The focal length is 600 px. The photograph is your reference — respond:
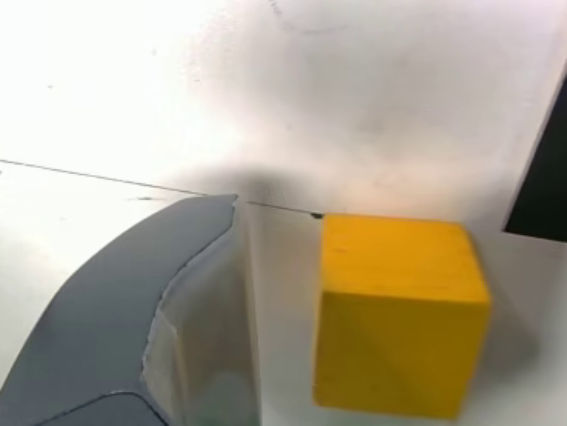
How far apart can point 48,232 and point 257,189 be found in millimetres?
70

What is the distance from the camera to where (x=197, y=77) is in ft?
0.54

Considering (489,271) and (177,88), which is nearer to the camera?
(177,88)

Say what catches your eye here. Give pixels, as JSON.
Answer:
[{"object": "yellow cube", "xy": [398, 317]}]

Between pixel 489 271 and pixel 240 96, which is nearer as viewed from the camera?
pixel 240 96

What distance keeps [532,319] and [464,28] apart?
9.4 cm

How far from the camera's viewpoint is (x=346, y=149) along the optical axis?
0.558ft

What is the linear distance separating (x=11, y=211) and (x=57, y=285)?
30mm

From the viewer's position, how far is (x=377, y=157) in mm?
171

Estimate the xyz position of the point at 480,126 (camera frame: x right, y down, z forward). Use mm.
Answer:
(52, -23, 165)

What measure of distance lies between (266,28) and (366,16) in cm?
2.5

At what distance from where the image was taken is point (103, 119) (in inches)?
6.70

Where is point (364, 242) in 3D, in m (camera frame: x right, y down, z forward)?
(0.021, 0.008, 0.159)

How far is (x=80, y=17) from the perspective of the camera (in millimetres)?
158

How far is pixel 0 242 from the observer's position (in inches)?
7.56

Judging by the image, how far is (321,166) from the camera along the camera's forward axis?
17.3 cm

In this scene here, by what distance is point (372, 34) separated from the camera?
15.6 cm
